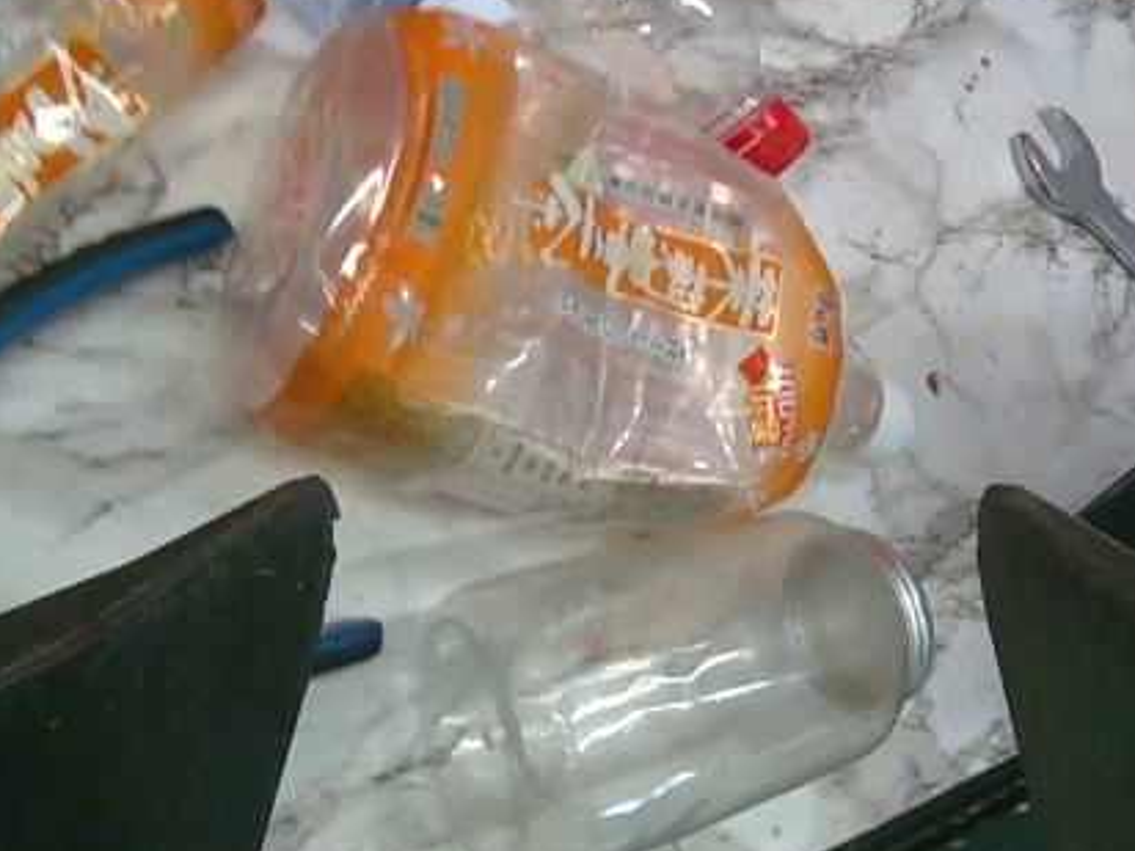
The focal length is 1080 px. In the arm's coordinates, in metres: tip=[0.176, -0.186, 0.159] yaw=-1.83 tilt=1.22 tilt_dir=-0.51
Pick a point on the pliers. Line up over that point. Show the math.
Pliers: at (34, 304)
Spot straight below the gripper: (328, 580)
Error right in the picture ≈ -0.074 m
Error up in the picture ≈ 0.055 m
Picture right, in the arm's axes = (cos(yaw), sin(yaw)) = (cos(-1.83), sin(-1.83)) = (-0.256, -0.967)
Picture up, in the arm's axes = (-sin(yaw), cos(yaw)) = (0.967, -0.256)
Move = error right × picture right + error up × picture up = -0.074 × (-0.256, -0.967) + 0.055 × (0.967, -0.256) = (0.072, 0.057) m
New position = tip + move = (0.176, -0.186) + (0.072, 0.057) = (0.248, -0.129) m
Distance to move = √(0.072² + 0.057²) = 0.092 m
Lined up before moving (within 0.02 m)? 0.092 ≥ 0.02, so no
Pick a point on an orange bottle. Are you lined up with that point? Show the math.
Orange bottle: at (544, 290)
Spot straight below the gripper: (328, 580)
Error right in the picture ≈ 0.025 m
Error up in the picture ≈ 0.063 m
Picture right, in the arm's axes = (cos(yaw), sin(yaw)) = (cos(-1.83), sin(-1.83)) = (-0.256, -0.967)
Picture up, in the arm's axes = (-sin(yaw), cos(yaw)) = (0.967, -0.256)
Move = error right × picture right + error up × picture up = 0.025 × (-0.256, -0.967) + 0.063 × (0.967, -0.256) = (0.055, -0.040) m
New position = tip + move = (0.176, -0.186) + (0.055, -0.040) = (0.231, -0.226) m
Distance to move = √(0.055² + (-0.040)²) = 0.068 m
Lined up (within 0.02 m)? 0.068 ≥ 0.02, so no
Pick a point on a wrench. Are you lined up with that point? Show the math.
Wrench: at (1122, 235)
Spot straight below the gripper: (328, 580)
Error right in the picture ≈ 0.339 m
Error up in the picture ≈ 0.170 m
Picture right, in the arm's axes = (cos(yaw), sin(yaw)) = (cos(-1.83), sin(-1.83)) = (-0.256, -0.967)
Picture up, in the arm's axes = (-sin(yaw), cos(yaw)) = (0.967, -0.256)
Move = error right × picture right + error up × picture up = 0.339 × (-0.256, -0.967) + 0.170 × (0.967, -0.256) = (0.078, -0.371) m
New position = tip + move = (0.176, -0.186) + (0.078, -0.371) = (0.254, -0.557) m
Distance to move = √(0.078² + (-0.371)²) = 0.379 m
Lined up (within 0.02 m)? 0.379 ≥ 0.02, so no
